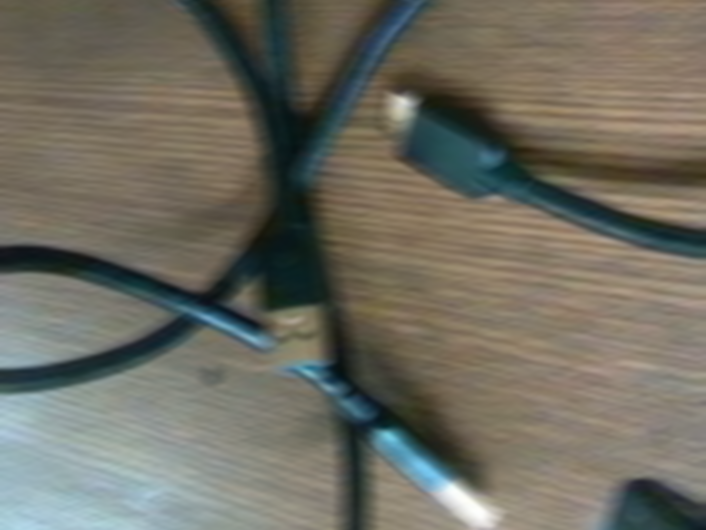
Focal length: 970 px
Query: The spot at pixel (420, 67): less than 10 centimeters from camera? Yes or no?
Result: no
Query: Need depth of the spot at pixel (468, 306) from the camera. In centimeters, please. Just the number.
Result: 23.0
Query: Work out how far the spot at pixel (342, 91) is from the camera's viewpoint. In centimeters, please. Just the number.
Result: 22.6
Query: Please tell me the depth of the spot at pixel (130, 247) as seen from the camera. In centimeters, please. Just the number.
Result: 26.1
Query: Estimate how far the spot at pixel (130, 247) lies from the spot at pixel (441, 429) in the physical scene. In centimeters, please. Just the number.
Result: 9.3
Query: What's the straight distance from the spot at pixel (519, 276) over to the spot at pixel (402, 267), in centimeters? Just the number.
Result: 2.6
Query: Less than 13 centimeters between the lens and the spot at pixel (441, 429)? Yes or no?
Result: no
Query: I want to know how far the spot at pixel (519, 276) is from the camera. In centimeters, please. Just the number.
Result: 22.4
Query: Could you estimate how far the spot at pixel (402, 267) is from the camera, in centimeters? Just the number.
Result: 23.4
